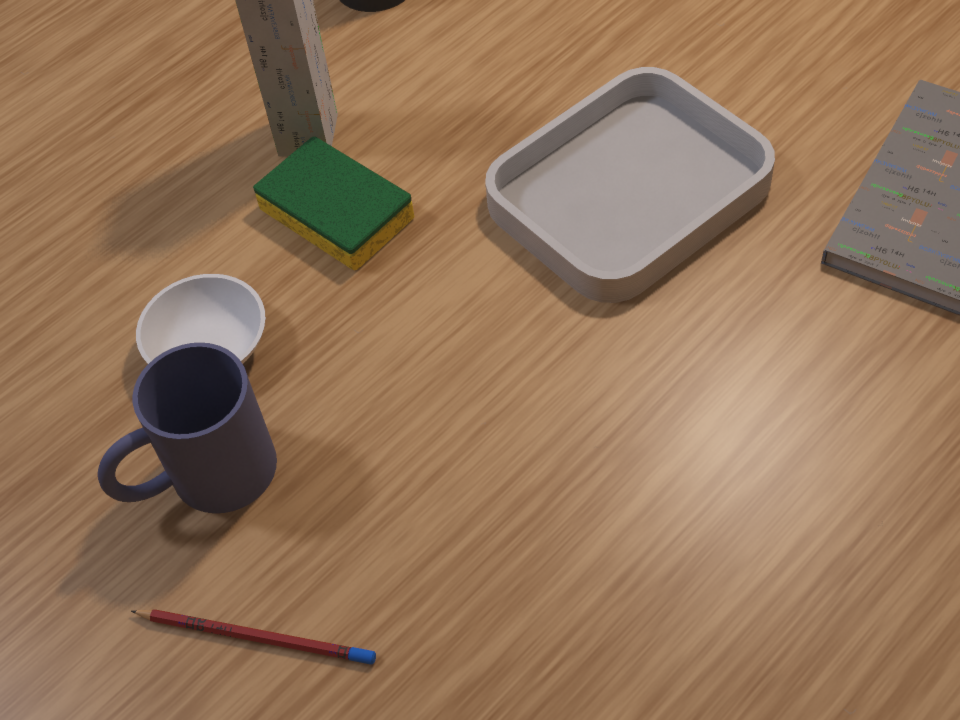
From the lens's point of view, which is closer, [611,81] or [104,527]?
[104,527]

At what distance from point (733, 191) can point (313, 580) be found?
0.38 m

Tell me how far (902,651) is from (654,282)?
289mm

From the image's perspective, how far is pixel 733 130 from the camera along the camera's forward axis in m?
0.94

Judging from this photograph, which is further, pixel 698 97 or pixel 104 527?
pixel 698 97

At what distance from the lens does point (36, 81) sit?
105.3 cm

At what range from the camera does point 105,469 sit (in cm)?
76.2

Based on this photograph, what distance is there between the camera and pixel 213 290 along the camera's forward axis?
897 millimetres

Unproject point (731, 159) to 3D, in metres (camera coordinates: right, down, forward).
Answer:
(0.179, -0.143, 0.950)

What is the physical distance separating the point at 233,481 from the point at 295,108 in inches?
11.51

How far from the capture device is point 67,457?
84.8 cm

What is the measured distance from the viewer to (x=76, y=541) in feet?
2.67

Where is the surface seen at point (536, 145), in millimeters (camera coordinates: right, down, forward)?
(40, -152, 948)

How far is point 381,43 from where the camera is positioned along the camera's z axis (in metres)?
1.05

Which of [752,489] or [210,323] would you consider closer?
[752,489]

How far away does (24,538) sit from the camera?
32.14 inches
